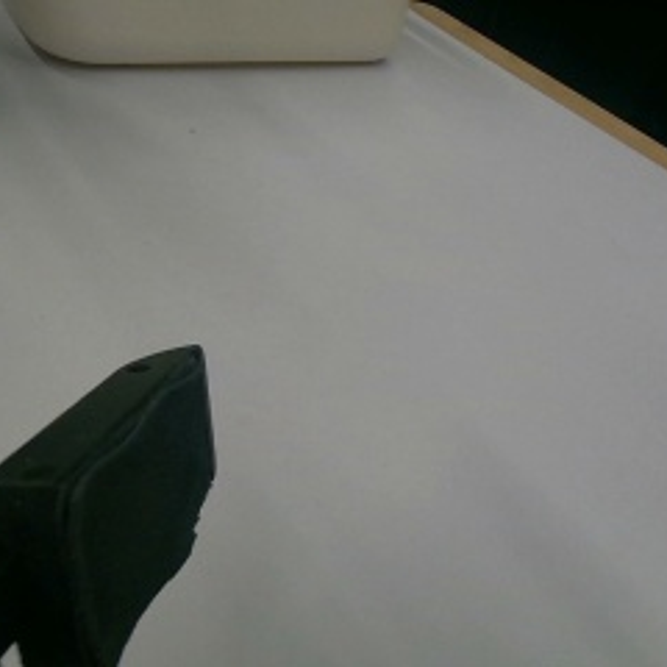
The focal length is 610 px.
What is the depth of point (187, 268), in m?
0.235
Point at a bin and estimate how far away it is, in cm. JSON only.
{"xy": [207, 29], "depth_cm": 34.7}
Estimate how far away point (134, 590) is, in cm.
6.8
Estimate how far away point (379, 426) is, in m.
0.202
